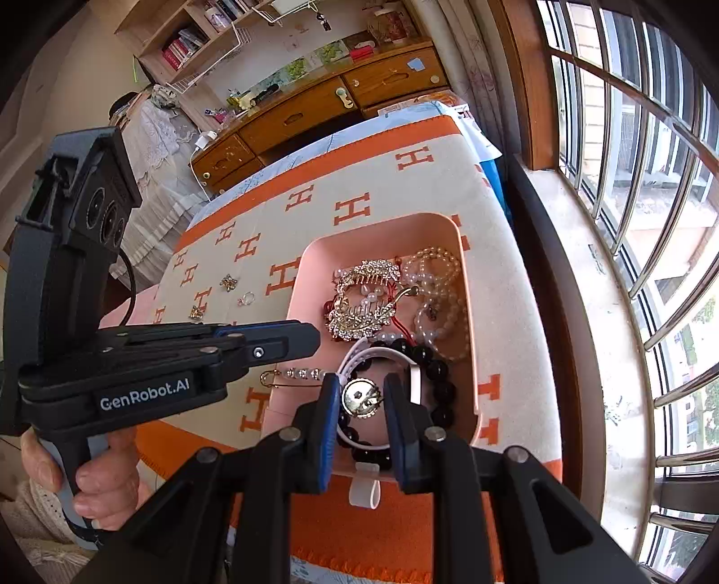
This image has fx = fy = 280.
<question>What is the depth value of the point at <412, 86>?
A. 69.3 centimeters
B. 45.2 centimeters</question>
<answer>A</answer>
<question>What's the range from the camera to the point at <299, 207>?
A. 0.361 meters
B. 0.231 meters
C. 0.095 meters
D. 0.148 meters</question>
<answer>A</answer>
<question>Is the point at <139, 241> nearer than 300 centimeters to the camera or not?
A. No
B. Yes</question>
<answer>B</answer>
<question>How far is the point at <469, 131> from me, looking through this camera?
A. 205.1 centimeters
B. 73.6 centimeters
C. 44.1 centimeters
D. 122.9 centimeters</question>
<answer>C</answer>
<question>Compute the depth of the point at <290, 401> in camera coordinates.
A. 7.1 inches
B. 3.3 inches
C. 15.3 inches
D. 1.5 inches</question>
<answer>A</answer>
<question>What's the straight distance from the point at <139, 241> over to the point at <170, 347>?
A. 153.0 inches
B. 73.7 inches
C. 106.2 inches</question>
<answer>B</answer>
